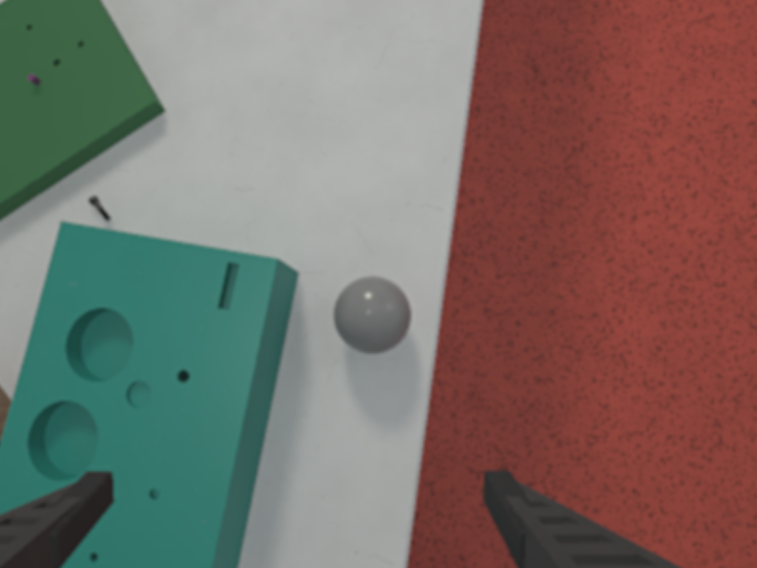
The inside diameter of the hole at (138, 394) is 1.4 centimetres.
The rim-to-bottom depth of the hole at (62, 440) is 1.2 centimetres.
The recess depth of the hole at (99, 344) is 1.2 centimetres.
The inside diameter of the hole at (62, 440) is 4.0 centimetres.
